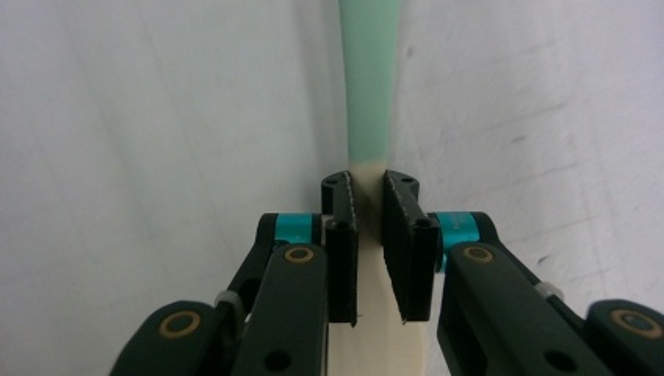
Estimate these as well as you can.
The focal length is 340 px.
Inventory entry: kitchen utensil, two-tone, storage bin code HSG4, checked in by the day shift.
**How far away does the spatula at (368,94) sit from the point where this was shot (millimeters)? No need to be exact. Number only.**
94

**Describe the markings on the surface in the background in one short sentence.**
The pale surface has faint lines and a few small dark smudges.

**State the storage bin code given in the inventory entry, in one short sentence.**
The storage bin code is HSG4.

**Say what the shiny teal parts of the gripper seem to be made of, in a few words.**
Coloured metal

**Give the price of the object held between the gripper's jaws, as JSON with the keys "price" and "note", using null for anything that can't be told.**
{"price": null, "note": "The photo doesn't show what the held object cost, so I can't tell."}

